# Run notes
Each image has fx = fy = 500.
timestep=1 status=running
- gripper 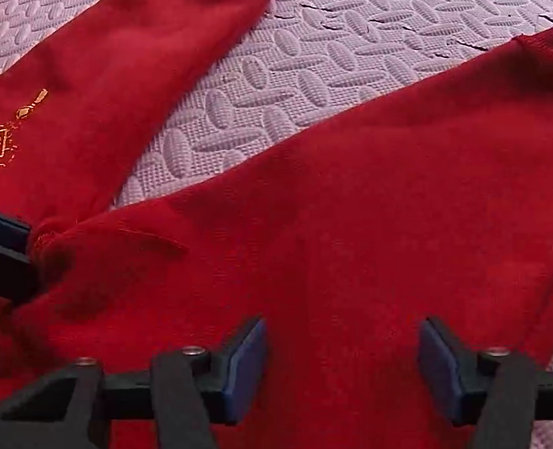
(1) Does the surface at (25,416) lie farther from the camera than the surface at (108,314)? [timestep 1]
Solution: no
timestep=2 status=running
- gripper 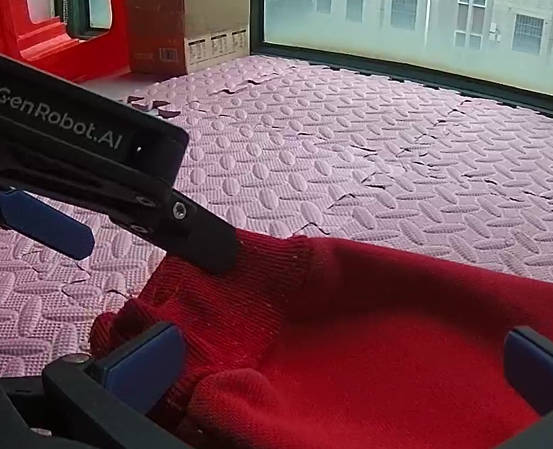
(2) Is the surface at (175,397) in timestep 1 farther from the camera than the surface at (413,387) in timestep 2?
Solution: no
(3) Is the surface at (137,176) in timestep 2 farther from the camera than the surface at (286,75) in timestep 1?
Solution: no
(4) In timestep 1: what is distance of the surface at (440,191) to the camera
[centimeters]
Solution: 19.1
